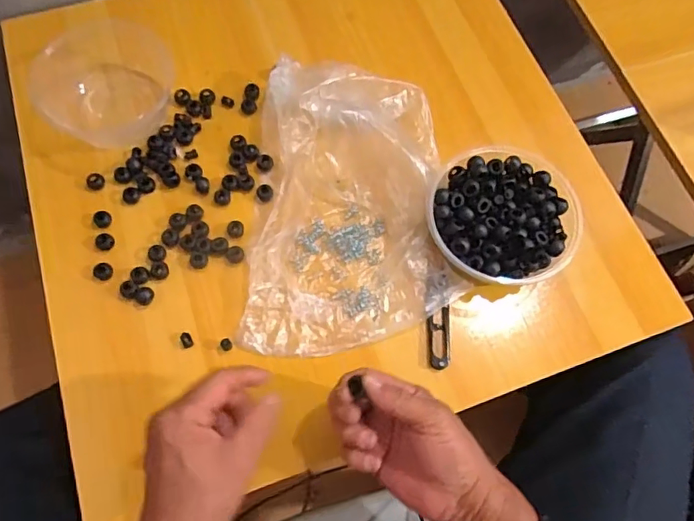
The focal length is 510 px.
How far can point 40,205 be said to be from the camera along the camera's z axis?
20.48 inches

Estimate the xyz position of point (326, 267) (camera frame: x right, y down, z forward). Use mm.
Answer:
(-21, 7, 513)

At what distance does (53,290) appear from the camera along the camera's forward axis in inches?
19.36

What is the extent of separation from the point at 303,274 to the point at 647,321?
345 mm

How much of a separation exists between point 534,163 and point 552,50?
73.3cm

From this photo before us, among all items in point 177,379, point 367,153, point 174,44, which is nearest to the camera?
point 177,379

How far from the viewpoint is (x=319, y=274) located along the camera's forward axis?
20.08 inches

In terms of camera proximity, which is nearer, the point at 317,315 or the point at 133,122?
the point at 317,315

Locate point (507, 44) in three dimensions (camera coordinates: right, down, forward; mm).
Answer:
(196, -263, 622)

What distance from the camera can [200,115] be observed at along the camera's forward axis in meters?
0.565

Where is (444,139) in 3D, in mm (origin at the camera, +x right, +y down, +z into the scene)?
(112, -138, 581)

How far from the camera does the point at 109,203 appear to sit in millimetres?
527

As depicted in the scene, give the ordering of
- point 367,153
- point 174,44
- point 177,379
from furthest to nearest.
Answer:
1. point 174,44
2. point 367,153
3. point 177,379

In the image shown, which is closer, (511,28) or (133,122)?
(133,122)

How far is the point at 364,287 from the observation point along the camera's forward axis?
19.93 inches

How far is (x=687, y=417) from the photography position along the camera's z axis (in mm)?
509

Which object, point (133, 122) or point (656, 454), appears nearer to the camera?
point (656, 454)

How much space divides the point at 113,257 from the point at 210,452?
255mm

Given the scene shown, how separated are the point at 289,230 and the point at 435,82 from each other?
0.257 m

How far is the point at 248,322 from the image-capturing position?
1.583 feet

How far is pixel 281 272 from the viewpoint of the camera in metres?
0.503

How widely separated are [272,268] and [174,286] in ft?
0.323

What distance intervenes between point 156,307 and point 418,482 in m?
0.291
